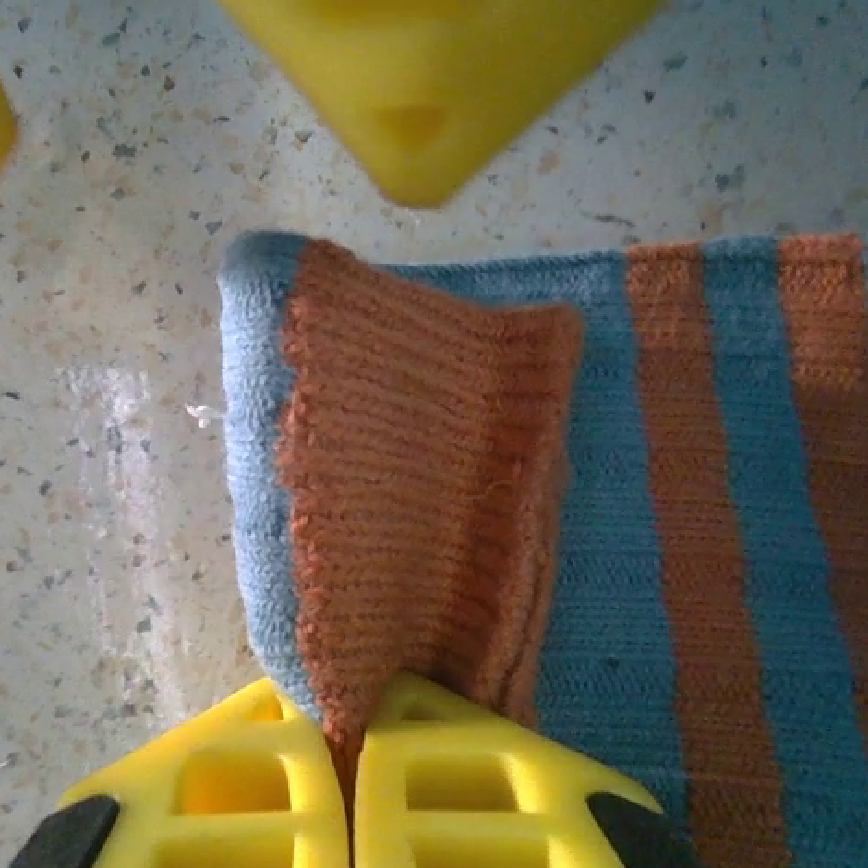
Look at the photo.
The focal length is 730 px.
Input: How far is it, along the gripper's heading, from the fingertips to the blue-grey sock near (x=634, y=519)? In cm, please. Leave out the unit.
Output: 1.4
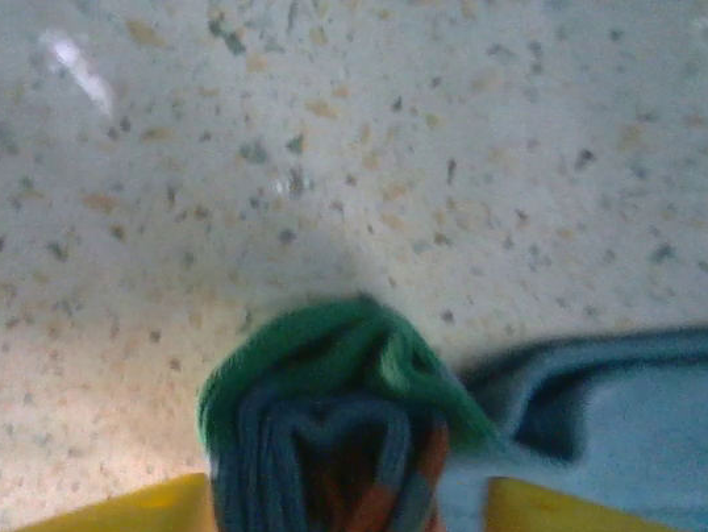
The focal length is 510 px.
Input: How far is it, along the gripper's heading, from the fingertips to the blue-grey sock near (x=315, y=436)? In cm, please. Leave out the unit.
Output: 0.5
